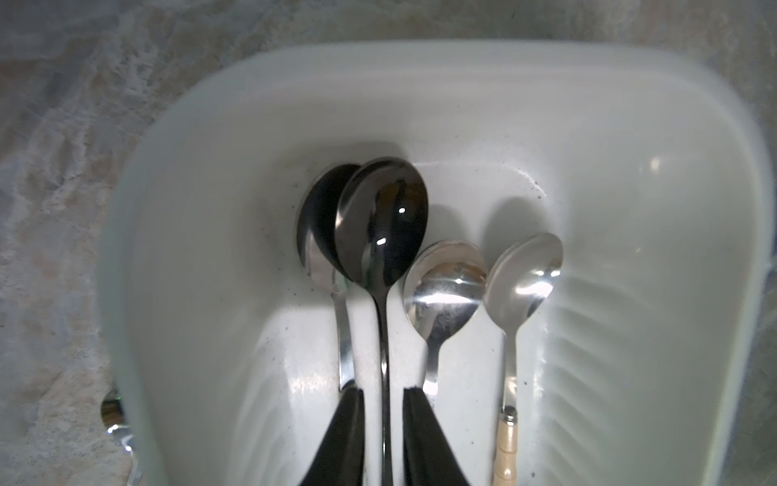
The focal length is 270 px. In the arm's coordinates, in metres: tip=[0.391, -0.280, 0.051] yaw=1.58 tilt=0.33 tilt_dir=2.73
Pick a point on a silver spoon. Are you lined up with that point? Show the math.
Silver spoon: at (524, 274)
Going straight down, the gripper lands at: (373, 344)
Error right in the image ≈ 0.061 m
Error up in the image ≈ 0.036 m
Image right, in the arm's axes = (cos(yaw), sin(yaw)) = (cos(1.58), sin(1.58)) = (-0.009, 1.000)
Image up, in the arm's axes = (-sin(yaw), cos(yaw)) = (-1.000, -0.009)
Move = error right · image right + error up · image up = 0.061 · (-0.009, 1.000) + 0.036 · (-1.000, -0.009) = (-0.037, 0.061) m
Target = tip + move = (0.391, -0.280) + (-0.037, 0.061) = (0.354, -0.219) m
Length of the move = √((-0.037)² + 0.061²) = 0.071 m
Lined up (within 0.02 m)? 0.071 ≥ 0.02, so no
